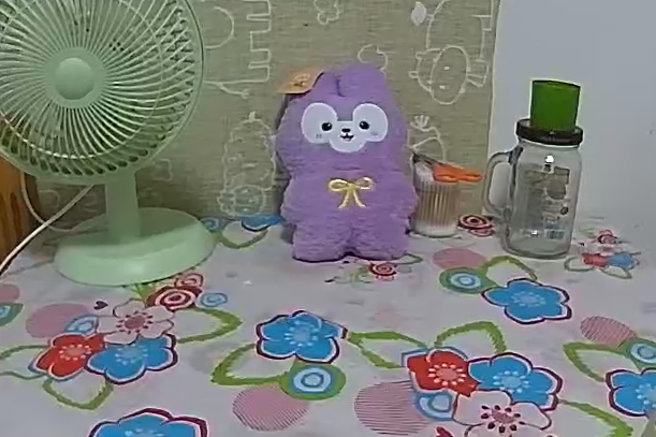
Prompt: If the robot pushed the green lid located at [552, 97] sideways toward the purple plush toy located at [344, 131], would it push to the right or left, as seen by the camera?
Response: left

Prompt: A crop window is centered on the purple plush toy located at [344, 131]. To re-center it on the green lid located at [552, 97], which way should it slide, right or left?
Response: right

